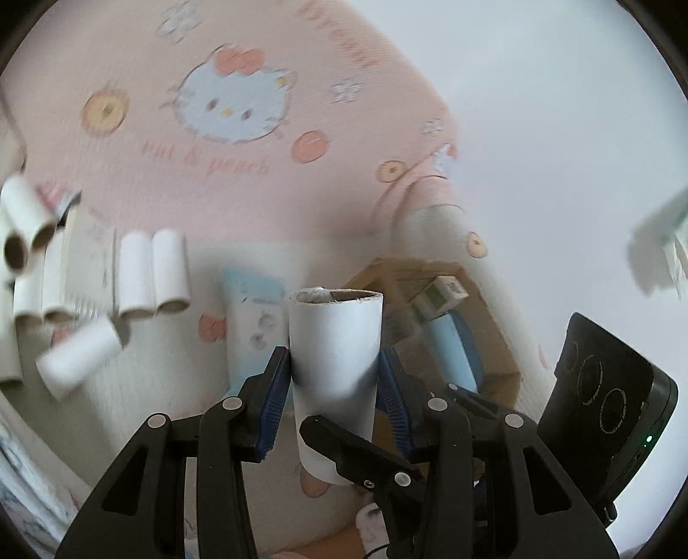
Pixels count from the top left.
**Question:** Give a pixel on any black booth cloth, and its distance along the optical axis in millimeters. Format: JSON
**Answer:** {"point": null, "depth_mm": null}

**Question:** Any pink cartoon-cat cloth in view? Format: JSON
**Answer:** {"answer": true}

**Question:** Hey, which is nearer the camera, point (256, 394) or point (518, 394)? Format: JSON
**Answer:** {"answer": "point (256, 394)"}

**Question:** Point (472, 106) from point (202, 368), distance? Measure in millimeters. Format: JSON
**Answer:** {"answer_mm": 796}

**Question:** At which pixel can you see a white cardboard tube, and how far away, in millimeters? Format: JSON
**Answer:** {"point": [335, 369], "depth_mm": 102}

